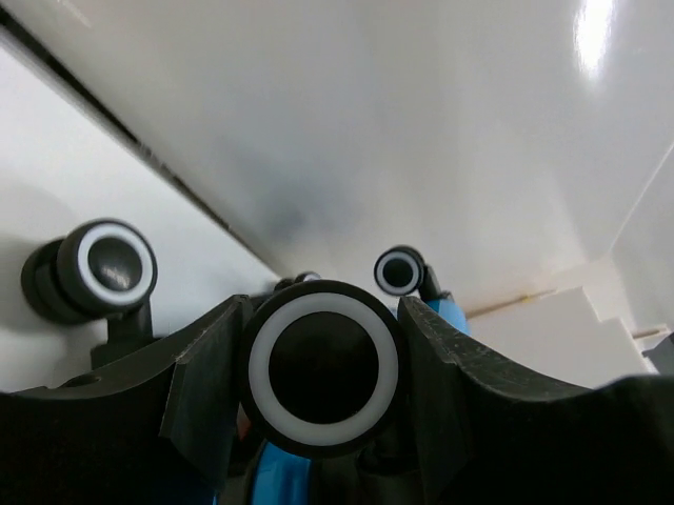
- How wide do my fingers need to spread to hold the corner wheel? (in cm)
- about 4.8cm
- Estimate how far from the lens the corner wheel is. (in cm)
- about 12.0cm
